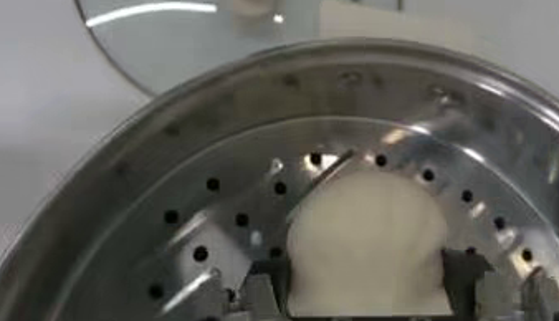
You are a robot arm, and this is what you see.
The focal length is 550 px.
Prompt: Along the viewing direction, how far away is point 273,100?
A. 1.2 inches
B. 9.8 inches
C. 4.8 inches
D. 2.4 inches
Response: B. 9.8 inches

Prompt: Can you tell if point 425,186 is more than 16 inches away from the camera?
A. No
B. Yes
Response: A. No

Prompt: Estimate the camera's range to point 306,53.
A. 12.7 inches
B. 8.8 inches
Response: B. 8.8 inches

